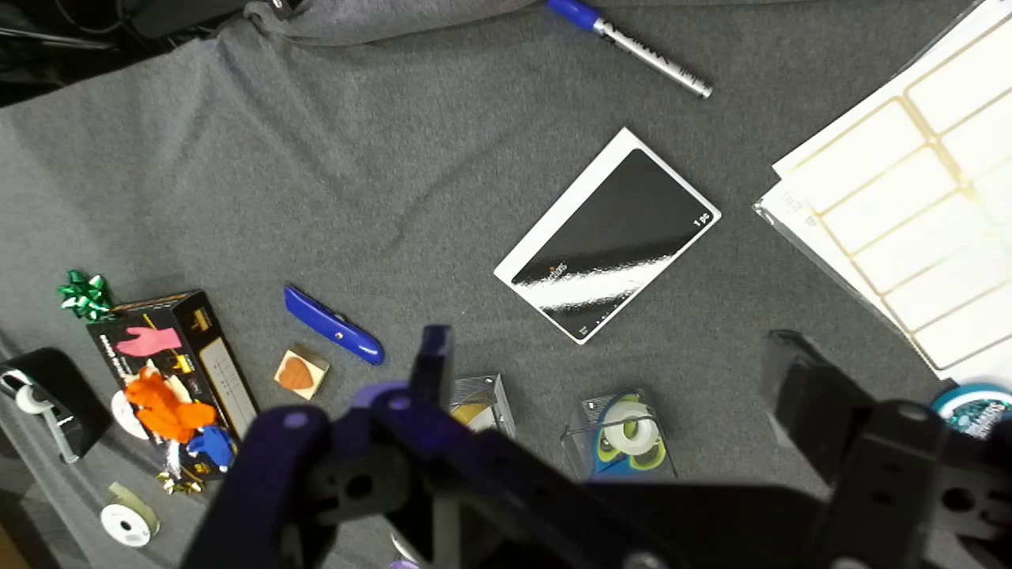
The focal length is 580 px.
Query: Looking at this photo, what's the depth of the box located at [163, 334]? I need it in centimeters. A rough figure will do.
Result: The box located at [163, 334] sits about 69 cm away.
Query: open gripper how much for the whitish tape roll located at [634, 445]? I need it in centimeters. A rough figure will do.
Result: I'd estimate 5 cm.
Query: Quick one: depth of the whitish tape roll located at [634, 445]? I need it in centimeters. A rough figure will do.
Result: It's 60 cm away.
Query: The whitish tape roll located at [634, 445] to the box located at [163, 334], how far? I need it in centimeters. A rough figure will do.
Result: Straight line: 56 cm.
